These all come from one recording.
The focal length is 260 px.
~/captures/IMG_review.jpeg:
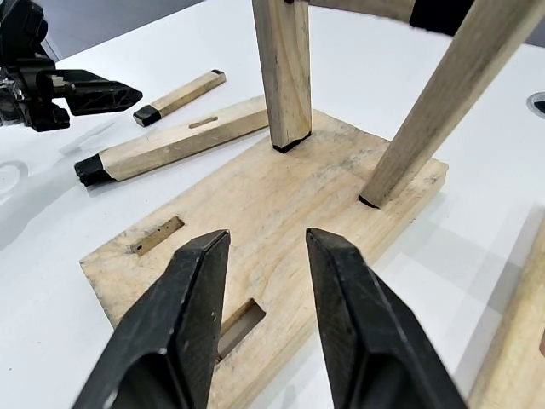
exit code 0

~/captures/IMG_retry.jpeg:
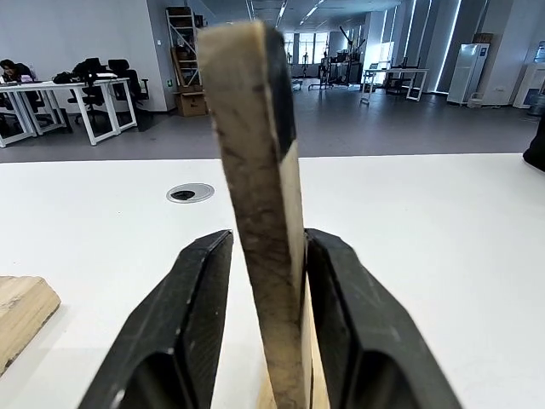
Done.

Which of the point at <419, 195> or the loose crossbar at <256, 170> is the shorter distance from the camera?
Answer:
The loose crossbar at <256, 170>.
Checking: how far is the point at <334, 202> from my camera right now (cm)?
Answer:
30.2 centimeters.
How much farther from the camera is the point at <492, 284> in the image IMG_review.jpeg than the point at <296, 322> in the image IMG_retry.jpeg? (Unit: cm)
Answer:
8.5 centimeters.
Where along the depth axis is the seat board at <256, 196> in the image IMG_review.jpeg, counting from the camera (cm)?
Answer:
19.5 centimeters.
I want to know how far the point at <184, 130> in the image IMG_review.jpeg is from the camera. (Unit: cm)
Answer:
26.9 centimeters.
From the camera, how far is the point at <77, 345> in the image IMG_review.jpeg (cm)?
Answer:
17.2 centimeters.
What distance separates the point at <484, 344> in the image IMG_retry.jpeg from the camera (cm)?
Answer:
15.1 centimeters.
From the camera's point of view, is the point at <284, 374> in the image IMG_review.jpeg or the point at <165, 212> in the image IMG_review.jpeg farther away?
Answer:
The point at <165, 212> in the image IMG_review.jpeg.
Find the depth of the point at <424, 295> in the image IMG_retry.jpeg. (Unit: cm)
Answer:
18.2 centimeters.
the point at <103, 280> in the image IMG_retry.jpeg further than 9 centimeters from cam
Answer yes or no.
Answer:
Yes.
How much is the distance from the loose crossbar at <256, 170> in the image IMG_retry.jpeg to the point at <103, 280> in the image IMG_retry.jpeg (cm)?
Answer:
19.5 centimeters.
